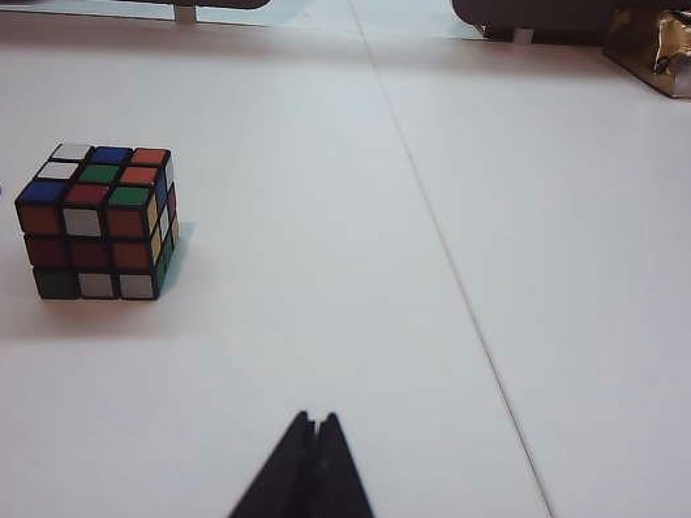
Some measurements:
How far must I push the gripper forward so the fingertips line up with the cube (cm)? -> 17 centimetres
